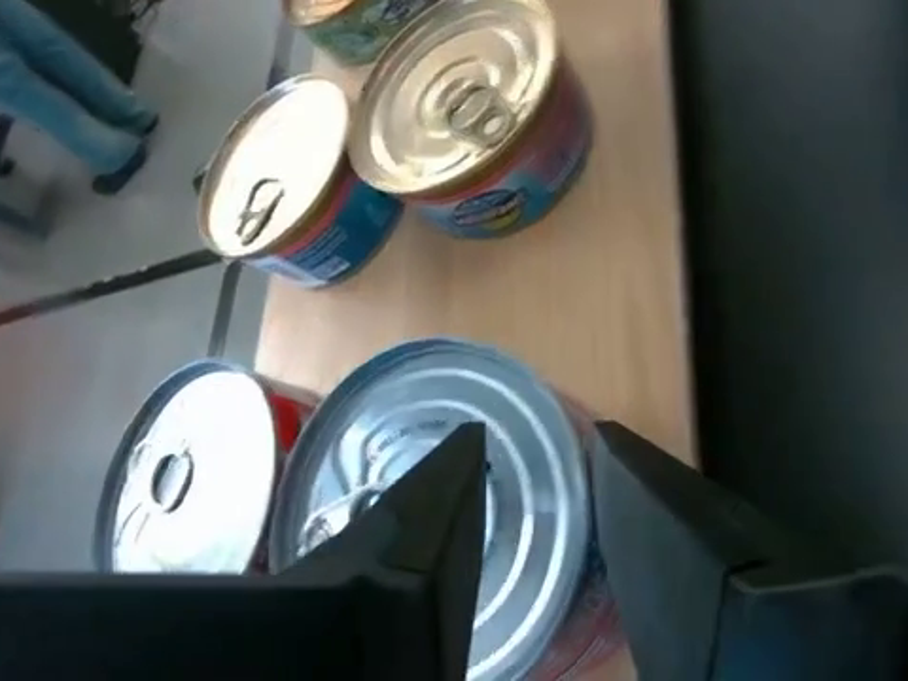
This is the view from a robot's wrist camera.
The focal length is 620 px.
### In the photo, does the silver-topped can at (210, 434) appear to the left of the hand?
Yes.

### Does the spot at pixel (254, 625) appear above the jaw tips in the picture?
No.

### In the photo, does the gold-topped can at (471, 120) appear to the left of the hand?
Yes.

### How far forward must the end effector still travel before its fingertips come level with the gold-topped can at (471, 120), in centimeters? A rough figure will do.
11 centimeters.

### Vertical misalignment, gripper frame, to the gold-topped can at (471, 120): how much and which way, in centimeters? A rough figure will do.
6 centimeters up.

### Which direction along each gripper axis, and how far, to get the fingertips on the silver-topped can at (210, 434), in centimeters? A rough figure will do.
9 centimeters left, 3 centimeters down, 6 centimeters forward.

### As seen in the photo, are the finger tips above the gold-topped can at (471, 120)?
No.

